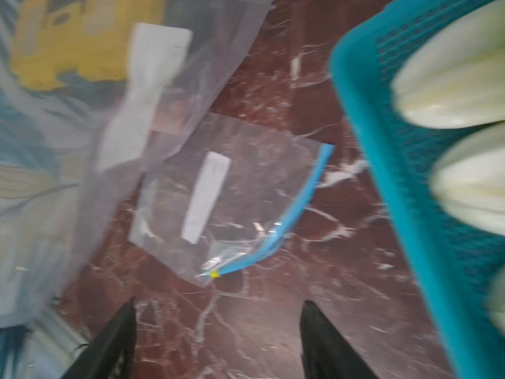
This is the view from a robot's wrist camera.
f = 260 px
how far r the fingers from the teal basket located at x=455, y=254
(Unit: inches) 12.1 inches
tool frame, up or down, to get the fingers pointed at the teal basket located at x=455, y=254 down
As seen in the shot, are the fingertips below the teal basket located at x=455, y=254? yes
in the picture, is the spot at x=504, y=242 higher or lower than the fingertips higher
